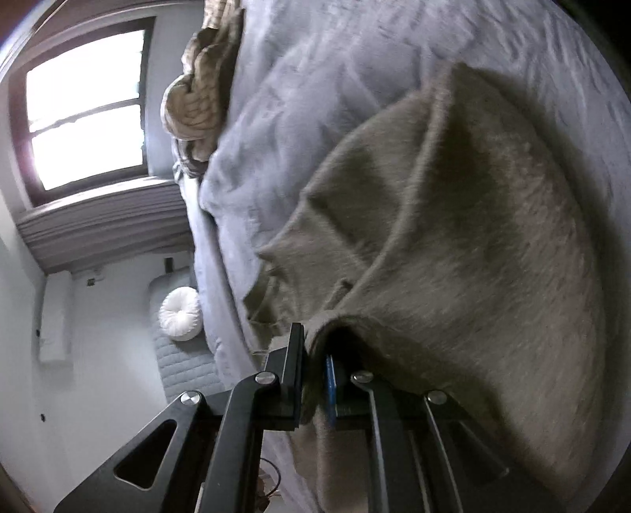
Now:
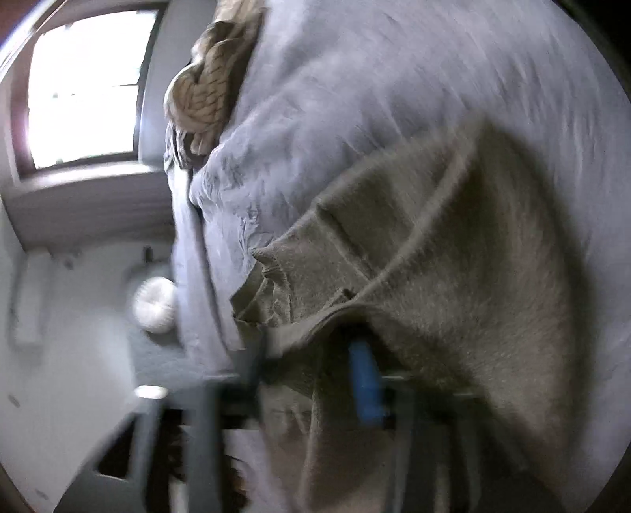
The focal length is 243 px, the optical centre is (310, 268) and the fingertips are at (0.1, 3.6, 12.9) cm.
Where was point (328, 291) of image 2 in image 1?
[329, 284]
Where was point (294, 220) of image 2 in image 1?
[290, 214]
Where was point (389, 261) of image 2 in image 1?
[383, 244]
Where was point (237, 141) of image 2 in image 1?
[230, 142]
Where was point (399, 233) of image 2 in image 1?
[389, 211]
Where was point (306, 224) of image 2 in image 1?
[300, 217]
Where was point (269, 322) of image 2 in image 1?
[280, 322]
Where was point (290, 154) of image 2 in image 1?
[276, 147]
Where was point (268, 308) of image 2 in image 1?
[278, 307]
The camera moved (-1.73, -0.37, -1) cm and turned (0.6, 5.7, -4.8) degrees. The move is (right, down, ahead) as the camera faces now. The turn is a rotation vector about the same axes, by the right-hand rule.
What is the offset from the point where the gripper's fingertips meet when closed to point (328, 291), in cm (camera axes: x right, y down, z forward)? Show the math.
In image 1: (329, 284)
Lens distortion: small
Corrected for the turn = (329, 284) rotated by (-0.6, -5.7, 4.8) degrees = (303, 287)
Disparity in x = 303 - 328 = -25 px
Pixels from centre = 303 - 310 = -7 px
Depth = (focal length * move right - pixels from centre * move ahead) / disparity = (243 * (-1.73) - (-7) * (-1)) / (-25) = (-420.39 - 7) / (-25) = -427.39 / (-25) = 17.1 cm
Right of the camera = (x - centre x) * depth / focal length = (328 - 310) * 17.1 / 243 = 1.3 cm
Down from the camera = (y - centre y) * depth / focal length = (291 - 268) * 17.1 / 243 = 1.6 cm
From the fingertips = (right, down, depth) - fingertips = (1.3, 1.6, 17.1) - (0.1, 3.6, 12.9) = (1.2, -2.0, 4.2) cm
Between the fingers? no
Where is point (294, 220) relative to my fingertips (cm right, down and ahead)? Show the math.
In image 1: (290, 214)
Lens distortion: small
Corrected for the turn = (290, 214) rotated by (-0.6, -5.7, 4.8) degrees = (270, 213)
Disparity in x = 270 - 294 = -24 px
Pixels from centre = 270 - 310 = -40 px
Depth = (focal length * move right - pixels from centre * move ahead) / disparity = (243 * (-1.73) - (-40) * (-1)) / (-24) = (-420.39 - 40) / (-24) = -460.39 / (-24) = 19.2 cm
Right of the camera = (x - centre x) * depth / focal length = (294 - 310) * 19.2 / 243 = -1.3 cm
Down from the camera = (y - centre y) * depth / focal length = (220 - 268) * 19.2 / 243 = -3.8 cm
From the fingertips = (right, down, depth) - fingertips = (-1.3, -3.8, 19.2) - (0.1, 3.6, 12.9) = (-1.4, -7.4, 6.3) cm
Between the fingers? no
